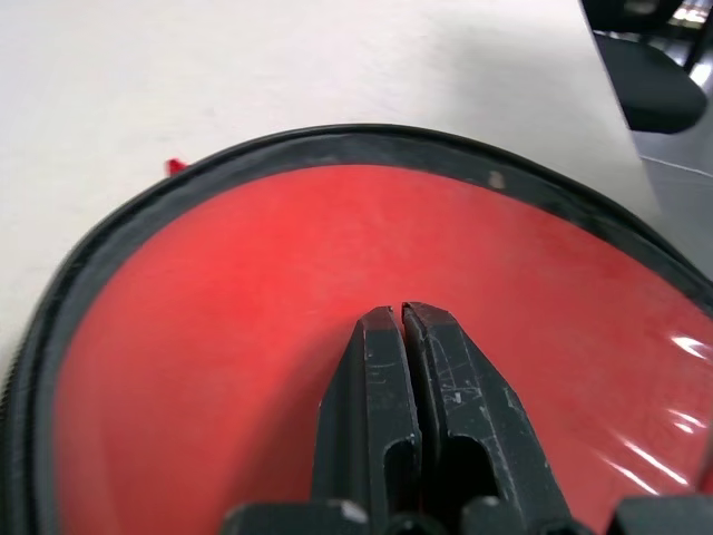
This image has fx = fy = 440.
How far does point 362,231 lie from the point of view of this shot? Use a full sentence. -> Point 362,231 sits 5.2 inches from the camera.
Work out how far point 502,159 is from the camera's viewpoint. Use a full sentence. -> In this image, the depth of point 502,159 is roughly 6.2 inches.
Depth reading at point 480,154? Use a full sentence. -> The range from the camera to point 480,154 is 6.2 inches.
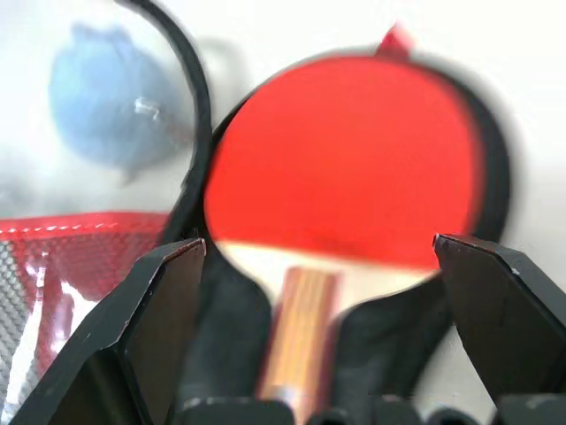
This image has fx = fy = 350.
How far does point 160,164 lie from the point of view of this shot? Use a full sentence. -> Point 160,164 sits 8.4 inches from the camera.
Work out how far point 242,276 is from the camera's viewpoint. Use a full sentence. -> In this image, the depth of point 242,276 is roughly 7.1 inches.
Depth reading at point 378,277? Use a full sentence. -> The range from the camera to point 378,277 is 6.4 inches.
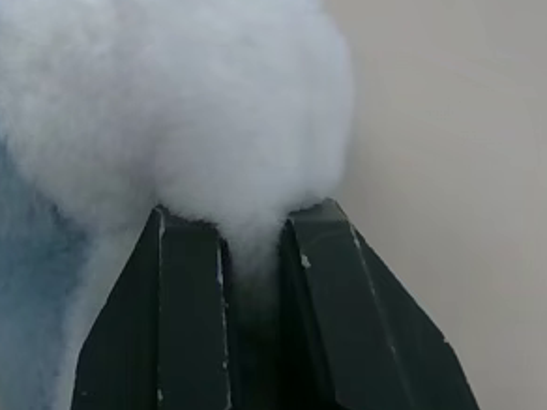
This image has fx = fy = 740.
How far does point 340,379 lie from the point of view of this shot? Use a full sentence. -> Point 340,379 sits 2.6 inches from the camera.
Work out how far point 143,212 is from the camera's viewpoint. Use a full sentence. -> In this image, the depth of point 143,212 is roughly 3.4 inches.
Depth reading at point 398,330? Use a full sentence. -> The range from the camera to point 398,330 is 2.8 inches.
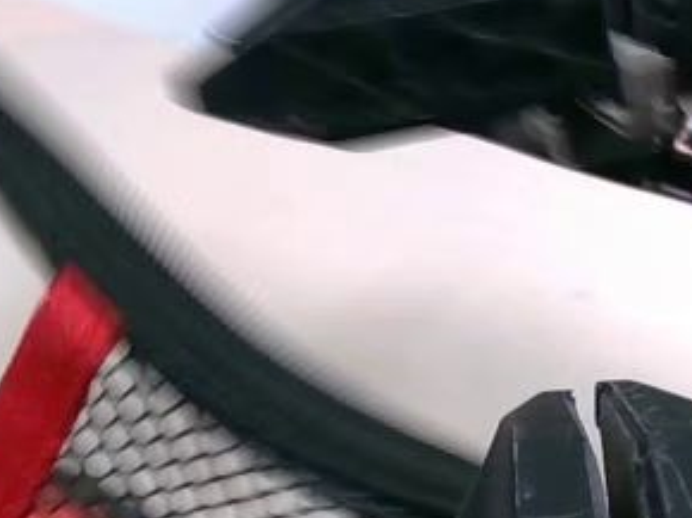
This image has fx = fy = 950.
How far does point 340,34 lie from the point of view of this shot? Use a full sentence. -> Point 340,34 sits 6.2 inches from the camera.
Work out how far point 280,39 is from the camera's viewpoint. Use a full sentence. -> In this image, the depth of point 280,39 is roughly 6.2 inches.
Depth reading at point 521,464? Use a full sentence. -> The range from the camera to point 521,464 is 2.9 inches.
